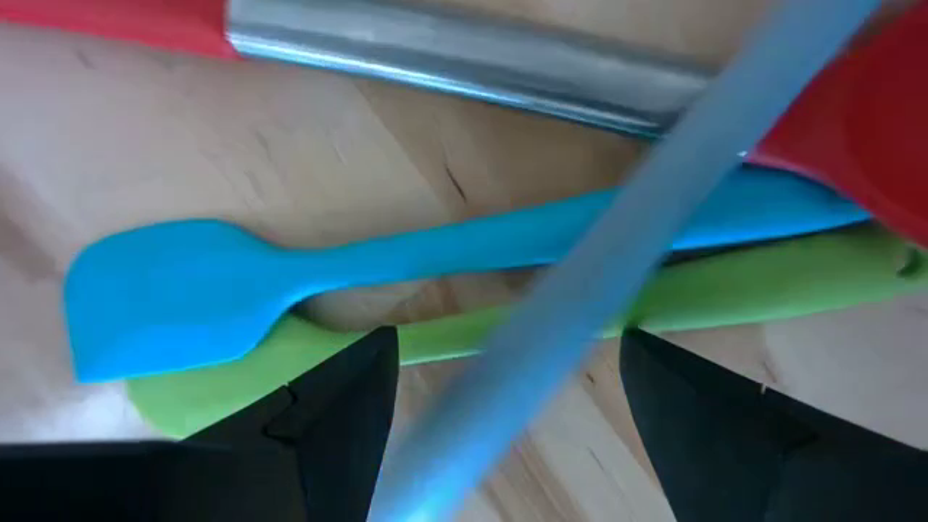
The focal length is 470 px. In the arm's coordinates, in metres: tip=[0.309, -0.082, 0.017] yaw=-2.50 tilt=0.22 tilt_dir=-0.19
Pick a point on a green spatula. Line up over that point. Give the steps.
Green spatula: pixel (754, 283)
Spot straight below the gripper: (511, 347)
Error right in the picture ≈ 0.053 m
Error up in the picture ≈ 0.016 m
Picture right, in the arm's axes = (cos(yaw), sin(yaw)) = (cos(-2.50), sin(-2.50)) = (-0.801, -0.598)
Picture up, in the arm's axes = (-sin(yaw), cos(yaw)) = (0.598, -0.801)
Move = error right * picture right + error up * picture up = 0.053 * (-0.801, -0.598) + 0.016 * (0.598, -0.801) = (-0.033, -0.045) m
Goal = tip + move = (0.309, -0.082) + (-0.033, -0.045) = (0.276, -0.127) m
Length of the move = sqrt((-0.033)^2 + (-0.045)^2) = 0.056 m
Already lined up (within 0.02 m)? 0.056 >= 0.02, so no
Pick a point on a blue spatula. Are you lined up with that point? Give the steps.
Blue spatula: pixel (290, 276)
Spot straight below the gripper: (511, 347)
Error right in the picture ≈ -0.053 m
Error up in the picture ≈ 0.016 m
Picture right, in the arm's axes = (cos(yaw), sin(yaw)) = (cos(-2.50), sin(-2.50)) = (-0.801, -0.598)
Picture up, in the arm's axes = (-sin(yaw), cos(yaw)) = (0.598, -0.801)
Move = error right * picture right + error up * picture up = -0.053 * (-0.801, -0.598) + 0.016 * (0.598, -0.801) = (0.052, 0.019) m
Goal = tip + move = (0.309, -0.082) + (0.052, 0.019) = (0.361, -0.063) m
Length of the move = sqrt(0.052^2 + 0.019^2) = 0.055 m
Lined up (within 0.02 m)? 0.055 >= 0.02, so no
